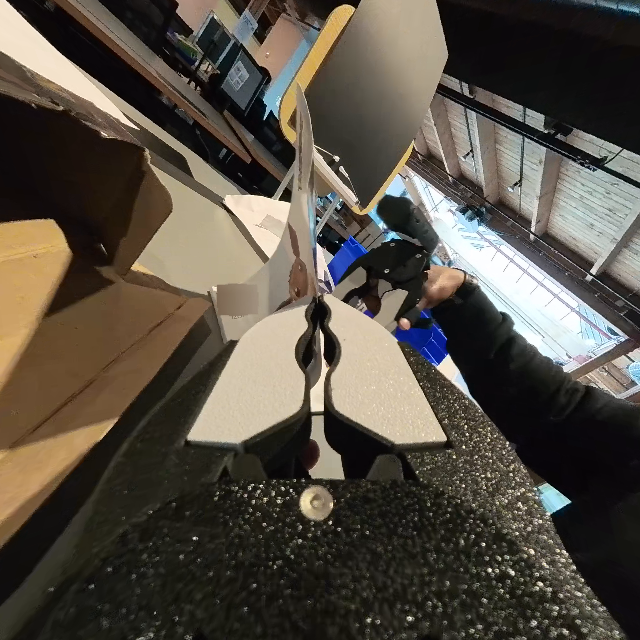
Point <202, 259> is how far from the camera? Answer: 27.6cm
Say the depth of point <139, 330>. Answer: 16.3cm
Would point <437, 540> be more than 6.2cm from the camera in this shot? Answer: No
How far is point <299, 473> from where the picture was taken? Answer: 17.8cm
